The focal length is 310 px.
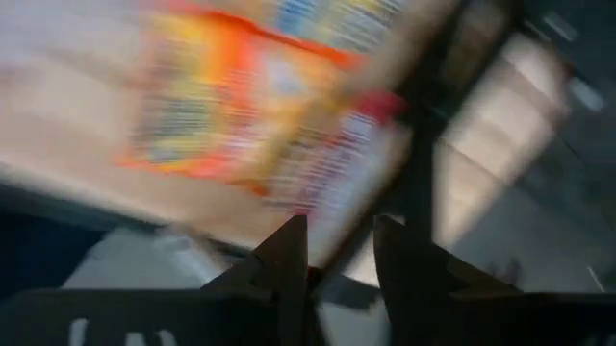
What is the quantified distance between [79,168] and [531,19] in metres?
0.381

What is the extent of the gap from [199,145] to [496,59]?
0.249 m

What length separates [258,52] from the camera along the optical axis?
0.190m

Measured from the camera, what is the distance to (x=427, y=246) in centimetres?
7.9

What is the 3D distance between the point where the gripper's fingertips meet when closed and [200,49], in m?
0.144

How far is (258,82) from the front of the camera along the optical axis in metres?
0.200

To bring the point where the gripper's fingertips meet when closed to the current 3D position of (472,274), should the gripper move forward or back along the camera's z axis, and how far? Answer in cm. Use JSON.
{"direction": "back", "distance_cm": 4.4}

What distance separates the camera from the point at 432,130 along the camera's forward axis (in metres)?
0.257

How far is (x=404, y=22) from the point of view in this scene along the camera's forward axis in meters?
0.235

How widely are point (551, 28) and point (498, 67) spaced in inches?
1.96

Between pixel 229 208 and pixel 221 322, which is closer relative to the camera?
pixel 221 322

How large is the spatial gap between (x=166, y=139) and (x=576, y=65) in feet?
1.177

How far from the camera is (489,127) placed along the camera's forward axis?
0.301 metres

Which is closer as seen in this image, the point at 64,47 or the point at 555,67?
the point at 64,47

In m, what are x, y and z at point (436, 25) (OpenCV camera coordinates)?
(0.095, -0.116, 0.239)

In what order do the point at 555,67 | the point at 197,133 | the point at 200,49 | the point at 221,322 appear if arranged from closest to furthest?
the point at 221,322 < the point at 200,49 < the point at 197,133 < the point at 555,67

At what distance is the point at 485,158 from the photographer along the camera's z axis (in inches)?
12.61

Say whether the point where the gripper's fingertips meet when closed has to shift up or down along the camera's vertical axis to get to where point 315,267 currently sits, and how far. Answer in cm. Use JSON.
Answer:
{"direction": "down", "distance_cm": 7.5}

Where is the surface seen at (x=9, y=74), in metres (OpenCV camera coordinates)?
(-0.201, -0.067, 0.204)

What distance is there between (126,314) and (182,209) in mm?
263

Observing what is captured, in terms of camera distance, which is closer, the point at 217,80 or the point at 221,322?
the point at 221,322

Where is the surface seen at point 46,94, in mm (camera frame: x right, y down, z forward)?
(-185, -56, 214)

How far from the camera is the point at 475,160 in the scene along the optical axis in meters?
0.319

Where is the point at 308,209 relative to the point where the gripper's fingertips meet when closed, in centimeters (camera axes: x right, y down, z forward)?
(-1.5, 1.2, 17.2)

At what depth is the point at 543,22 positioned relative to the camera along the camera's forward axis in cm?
25.2

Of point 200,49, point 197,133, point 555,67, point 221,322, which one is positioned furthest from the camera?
point 555,67

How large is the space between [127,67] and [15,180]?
129 mm
